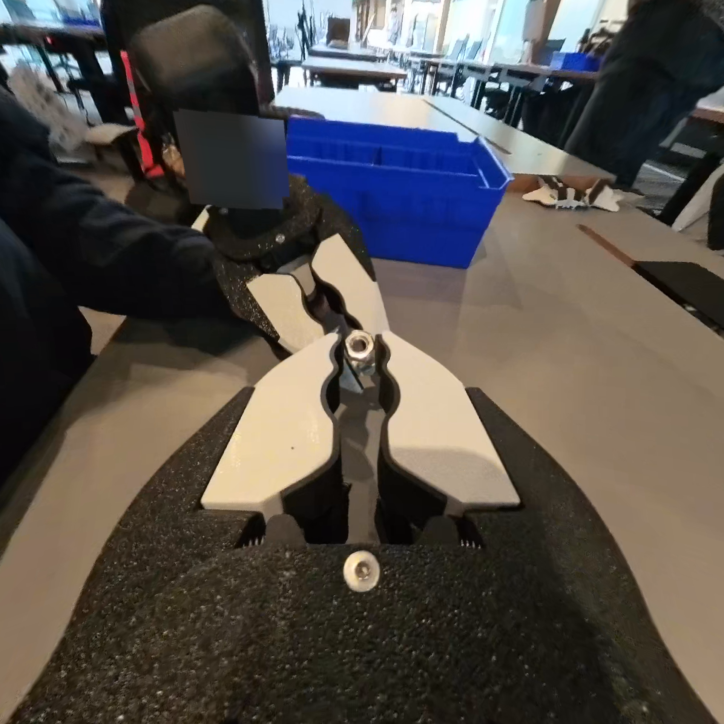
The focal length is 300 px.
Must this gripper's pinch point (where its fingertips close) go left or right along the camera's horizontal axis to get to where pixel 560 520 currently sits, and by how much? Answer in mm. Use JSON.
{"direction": "right", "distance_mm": 39}

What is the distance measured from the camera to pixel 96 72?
2444 millimetres

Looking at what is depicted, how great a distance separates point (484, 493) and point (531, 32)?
3970mm

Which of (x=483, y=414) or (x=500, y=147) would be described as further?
(x=500, y=147)

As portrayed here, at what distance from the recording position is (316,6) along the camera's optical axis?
422.5 cm

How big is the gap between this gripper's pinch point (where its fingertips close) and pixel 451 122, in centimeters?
112.9

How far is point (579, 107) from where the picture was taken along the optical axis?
244.6 centimetres

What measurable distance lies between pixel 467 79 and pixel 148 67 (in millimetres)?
5763

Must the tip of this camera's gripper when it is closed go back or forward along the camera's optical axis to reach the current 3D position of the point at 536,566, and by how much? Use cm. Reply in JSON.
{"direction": "back", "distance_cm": 9.0}

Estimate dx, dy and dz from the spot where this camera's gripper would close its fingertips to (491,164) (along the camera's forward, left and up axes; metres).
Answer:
(0.215, -0.153, 0.222)

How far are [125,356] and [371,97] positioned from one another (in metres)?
1.465

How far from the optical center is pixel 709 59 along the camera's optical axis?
869 millimetres

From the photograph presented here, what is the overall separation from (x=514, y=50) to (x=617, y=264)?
602.0 centimetres

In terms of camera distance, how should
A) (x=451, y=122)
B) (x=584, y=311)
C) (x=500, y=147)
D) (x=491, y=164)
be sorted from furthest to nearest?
(x=451, y=122) > (x=500, y=147) > (x=491, y=164) > (x=584, y=311)

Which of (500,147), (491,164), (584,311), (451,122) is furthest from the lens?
(451,122)

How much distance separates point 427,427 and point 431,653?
46 mm

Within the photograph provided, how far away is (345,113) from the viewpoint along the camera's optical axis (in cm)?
94.8

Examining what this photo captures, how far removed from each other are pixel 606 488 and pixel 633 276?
331 mm

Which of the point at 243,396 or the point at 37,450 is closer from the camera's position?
the point at 243,396

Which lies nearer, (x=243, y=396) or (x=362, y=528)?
(x=243, y=396)

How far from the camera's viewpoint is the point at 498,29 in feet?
14.607

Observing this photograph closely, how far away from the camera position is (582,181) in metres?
0.595

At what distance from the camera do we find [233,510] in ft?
0.201

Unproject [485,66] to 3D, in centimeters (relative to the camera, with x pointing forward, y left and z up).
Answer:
(331.5, -135.2, 322.9)

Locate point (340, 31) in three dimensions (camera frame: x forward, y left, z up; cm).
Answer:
(360.8, 25.8, 393.0)

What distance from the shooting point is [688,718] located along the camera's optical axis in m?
0.038

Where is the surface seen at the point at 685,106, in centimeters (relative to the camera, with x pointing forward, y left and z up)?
(94.9, -101.1, 79.7)
